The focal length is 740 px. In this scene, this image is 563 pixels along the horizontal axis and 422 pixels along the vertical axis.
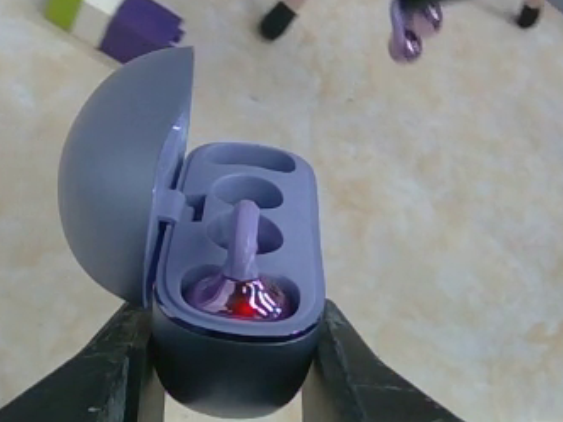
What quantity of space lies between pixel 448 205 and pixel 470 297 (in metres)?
0.072

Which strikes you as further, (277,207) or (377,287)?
(377,287)

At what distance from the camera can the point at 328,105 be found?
1.767 feet

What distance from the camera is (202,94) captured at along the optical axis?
487mm

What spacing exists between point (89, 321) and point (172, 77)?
27.7cm

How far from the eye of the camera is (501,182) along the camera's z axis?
23.33 inches

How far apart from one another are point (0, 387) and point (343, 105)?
0.319 meters

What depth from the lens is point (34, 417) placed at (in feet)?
0.269

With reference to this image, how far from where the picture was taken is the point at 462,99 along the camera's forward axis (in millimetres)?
619

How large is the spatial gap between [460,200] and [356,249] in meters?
0.116

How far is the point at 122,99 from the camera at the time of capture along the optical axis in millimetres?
118

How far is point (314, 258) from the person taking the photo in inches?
4.80

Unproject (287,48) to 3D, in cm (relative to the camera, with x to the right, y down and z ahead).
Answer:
(0.3, -12.1, 54.8)

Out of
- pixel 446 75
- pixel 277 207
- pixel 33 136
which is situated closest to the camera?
pixel 277 207

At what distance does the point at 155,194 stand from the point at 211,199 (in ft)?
0.064

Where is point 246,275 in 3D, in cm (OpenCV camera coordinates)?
(-0.5, 1.0, 11.0)

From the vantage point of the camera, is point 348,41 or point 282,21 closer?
point 282,21

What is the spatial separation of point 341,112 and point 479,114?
0.466 feet

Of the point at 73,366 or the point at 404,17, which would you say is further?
the point at 404,17

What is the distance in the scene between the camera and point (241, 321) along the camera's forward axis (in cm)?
10.7

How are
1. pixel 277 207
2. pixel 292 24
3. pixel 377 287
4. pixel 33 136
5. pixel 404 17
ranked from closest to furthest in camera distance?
pixel 277 207 → pixel 404 17 → pixel 33 136 → pixel 377 287 → pixel 292 24

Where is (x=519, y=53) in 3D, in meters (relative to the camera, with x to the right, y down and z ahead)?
(0.219, -0.146, 0.697)

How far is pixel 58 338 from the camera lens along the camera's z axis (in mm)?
364
